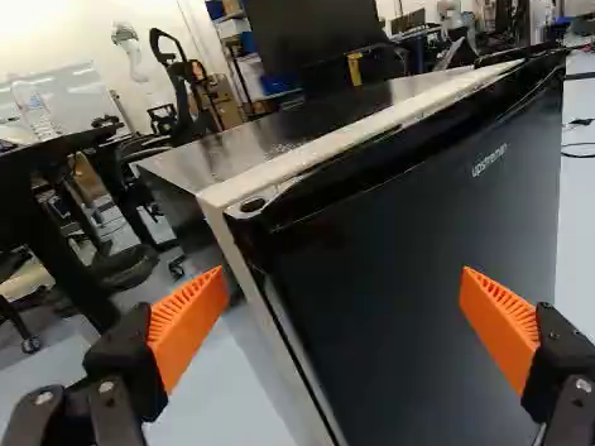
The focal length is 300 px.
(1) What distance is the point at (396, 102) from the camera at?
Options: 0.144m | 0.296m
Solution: 0.296m
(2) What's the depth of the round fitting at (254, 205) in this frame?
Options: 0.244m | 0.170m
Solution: 0.170m
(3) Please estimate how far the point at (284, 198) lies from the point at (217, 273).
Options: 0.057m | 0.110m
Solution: 0.057m
